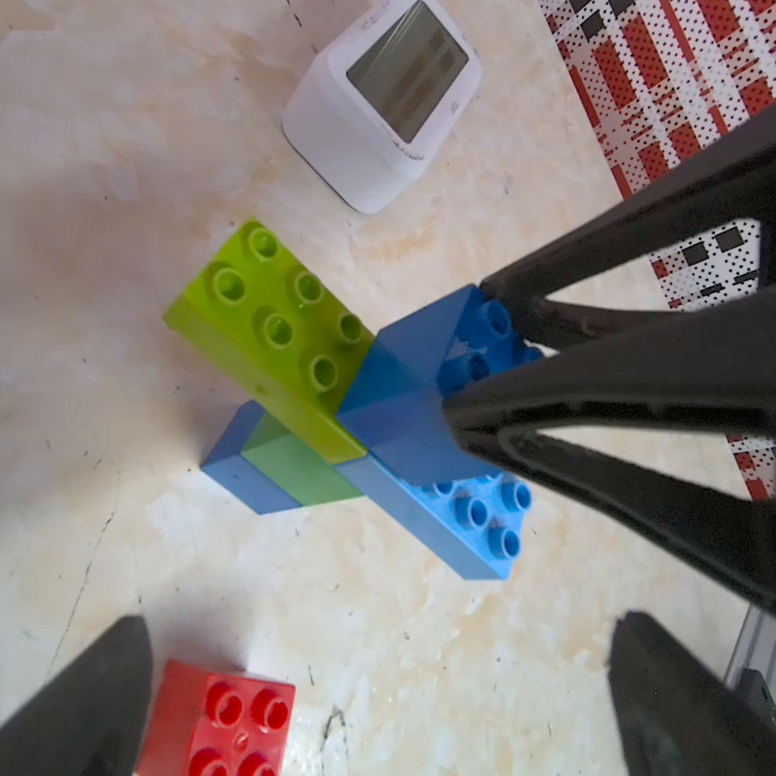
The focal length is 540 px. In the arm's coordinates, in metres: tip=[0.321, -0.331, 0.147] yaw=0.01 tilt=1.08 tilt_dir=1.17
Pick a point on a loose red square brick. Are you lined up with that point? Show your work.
Loose red square brick: pixel (218, 734)
Going straight down, the gripper lands at: (151, 638)
Gap right in the image ≈ 0.014 m
Gap up in the image ≈ -0.023 m
Image right, in the arm's axes = (cos(yaw), sin(yaw)) = (cos(0.01), sin(0.01)) = (1.000, 0.010)
Image up, in the arm's axes = (-sin(yaw), cos(yaw)) = (-0.010, 1.000)
Move = gap right × image right + gap up × image up = 0.014 × (1.000, 0.010) + (-0.023) × (-0.010, 1.000) = (0.014, -0.023) m
Target = tip + move = (0.321, -0.331) + (0.014, -0.023) = (0.335, -0.354) m
Length of the move = √(0.014² + (-0.023)²) = 0.027 m
Lined up (within 0.02 m)? 0.027 ≥ 0.02, so no
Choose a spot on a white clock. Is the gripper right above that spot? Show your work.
White clock: pixel (382, 98)
Going straight down, the gripper lands at: (151, 638)
Gap right in the image ≈ 0.056 m
Gap up in the image ≈ 0.234 m
Image right, in the arm's axes = (cos(yaw), sin(yaw)) = (cos(0.01), sin(0.01)) = (1.000, 0.010)
Image up, in the arm's axes = (-sin(yaw), cos(yaw)) = (-0.010, 1.000)
Move = gap right × image right + gap up × image up = 0.056 × (1.000, 0.010) + 0.234 × (-0.010, 1.000) = (0.054, 0.235) m
Target = tip + move = (0.321, -0.331) + (0.054, 0.235) = (0.375, -0.096) m
Length of the move = √(0.054² + 0.235²) = 0.241 m
Lined up (within 0.02 m)? 0.241 ≥ 0.02, so no
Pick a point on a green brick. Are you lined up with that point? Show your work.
Green brick: pixel (293, 468)
Going straight down, the gripper lands at: (151, 638)
Gap right in the image ≈ 0.021 m
Gap up in the image ≈ 0.048 m
Image right, in the arm's axes = (cos(yaw), sin(yaw)) = (cos(0.01), sin(0.01)) = (1.000, 0.010)
Image up, in the arm's axes = (-sin(yaw), cos(yaw)) = (-0.010, 1.000)
Move = gap right × image right + gap up × image up = 0.021 × (1.000, 0.010) + 0.048 × (-0.010, 1.000) = (0.021, 0.048) m
Target = tip + move = (0.321, -0.331) + (0.021, 0.048) = (0.342, -0.283) m
Length of the move = √(0.021² + 0.048²) = 0.052 m
Lined up (within 0.02 m)? 0.052 ≥ 0.02, so no
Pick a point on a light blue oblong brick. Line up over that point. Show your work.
Light blue oblong brick: pixel (470, 521)
Going straight down, the gripper lands at: (151, 638)
Gap right in the image ≈ 0.057 m
Gap up in the image ≈ 0.029 m
Image right, in the arm's axes = (cos(yaw), sin(yaw)) = (cos(0.01), sin(0.01)) = (1.000, 0.010)
Image up, in the arm's axes = (-sin(yaw), cos(yaw)) = (-0.010, 1.000)
Move = gap right × image right + gap up × image up = 0.057 × (1.000, 0.010) + 0.029 × (-0.010, 1.000) = (0.057, 0.030) m
Target = tip + move = (0.321, -0.331) + (0.057, 0.030) = (0.378, -0.301) m
Length of the move = √(0.057² + 0.030²) = 0.064 m
Lined up before the move (within 0.02 m)? 0.064 ≥ 0.02, so no
